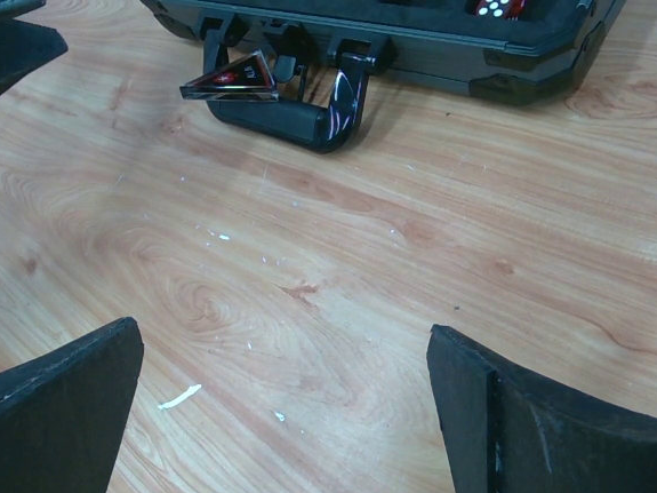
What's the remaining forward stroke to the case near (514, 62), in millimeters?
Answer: About 138 mm
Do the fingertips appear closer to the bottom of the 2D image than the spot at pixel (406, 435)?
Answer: No
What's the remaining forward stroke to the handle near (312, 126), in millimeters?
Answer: About 176 mm
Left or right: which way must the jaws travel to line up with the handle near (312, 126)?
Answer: Right
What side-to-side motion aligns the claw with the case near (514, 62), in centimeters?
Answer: Right 10.4 cm
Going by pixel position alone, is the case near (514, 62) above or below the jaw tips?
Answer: Above
